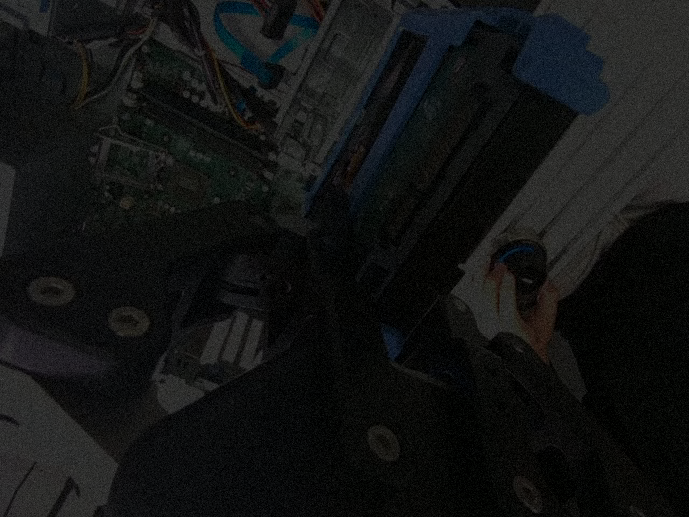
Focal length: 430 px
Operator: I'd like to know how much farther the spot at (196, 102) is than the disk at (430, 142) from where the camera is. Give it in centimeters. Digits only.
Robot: 31.1
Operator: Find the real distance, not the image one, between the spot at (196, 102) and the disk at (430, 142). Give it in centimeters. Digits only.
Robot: 37.5
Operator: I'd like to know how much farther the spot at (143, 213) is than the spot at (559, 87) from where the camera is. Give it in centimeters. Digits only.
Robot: 40.2
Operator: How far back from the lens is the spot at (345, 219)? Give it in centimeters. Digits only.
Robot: 13.9
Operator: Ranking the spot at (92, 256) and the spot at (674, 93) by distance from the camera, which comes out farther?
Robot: spot at (674, 93)
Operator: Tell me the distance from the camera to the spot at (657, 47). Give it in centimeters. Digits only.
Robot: 41.1
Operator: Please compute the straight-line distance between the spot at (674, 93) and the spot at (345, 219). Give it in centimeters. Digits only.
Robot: 47.2
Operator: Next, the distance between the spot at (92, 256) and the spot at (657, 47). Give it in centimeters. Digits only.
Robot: 52.6
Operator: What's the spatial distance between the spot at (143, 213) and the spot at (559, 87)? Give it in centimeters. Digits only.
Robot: 49.1
